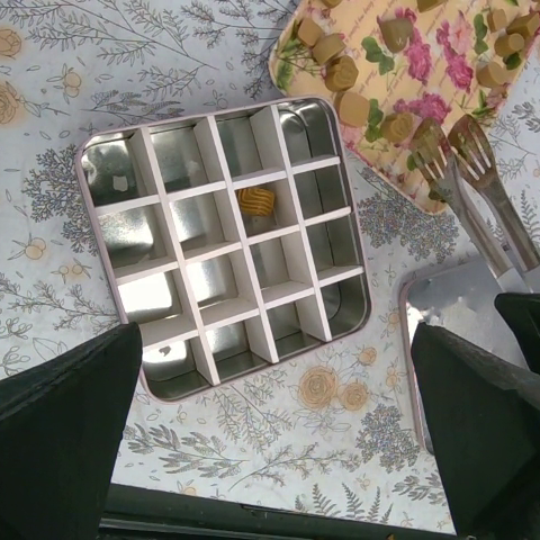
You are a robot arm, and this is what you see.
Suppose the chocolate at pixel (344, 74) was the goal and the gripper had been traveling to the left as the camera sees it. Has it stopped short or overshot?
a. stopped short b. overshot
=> b
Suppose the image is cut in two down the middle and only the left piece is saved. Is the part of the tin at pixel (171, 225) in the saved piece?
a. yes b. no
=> a
